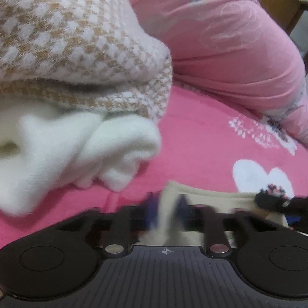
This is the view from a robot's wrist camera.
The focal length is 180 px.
Of the rolled pink quilt at (233, 52) and the cream garment at (216, 197), the camera is farther from the rolled pink quilt.
Between the spot at (270, 90) and the pink floral bedsheet at (202, 137), the object deeper in the scene is the spot at (270, 90).
Comparing how far the spot at (35, 172) and the spot at (111, 203) are from the camera, the nearer is the spot at (35, 172).
From the lens, the spot at (51, 166) is about 9.5 cm away.
